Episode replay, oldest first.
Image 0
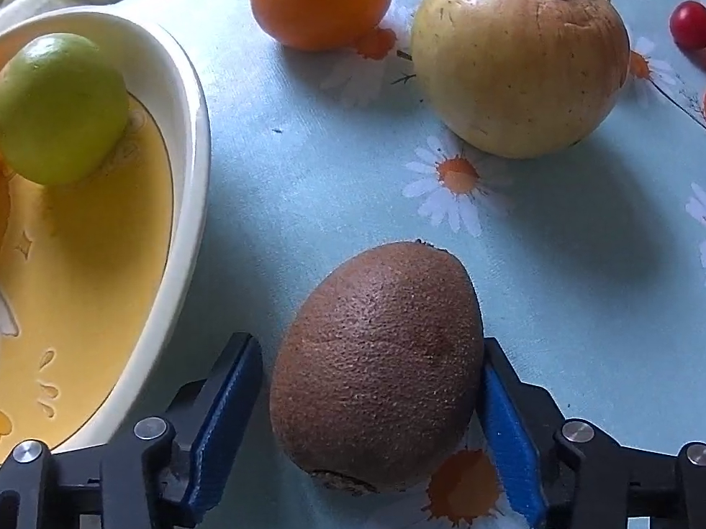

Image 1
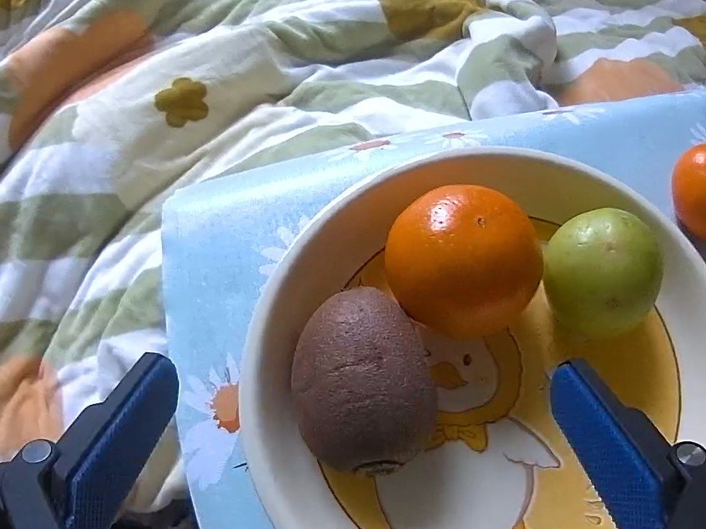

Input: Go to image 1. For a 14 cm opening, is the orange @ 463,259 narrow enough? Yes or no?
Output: Yes
